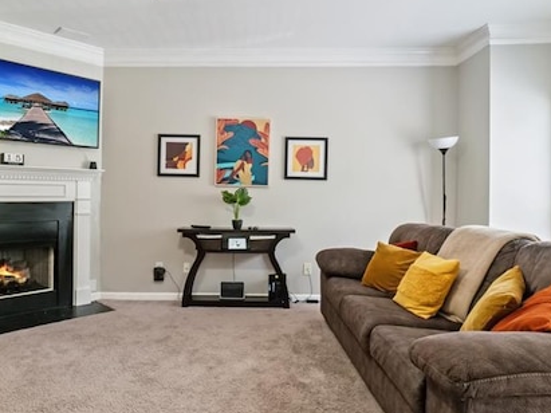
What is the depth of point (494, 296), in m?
1.698
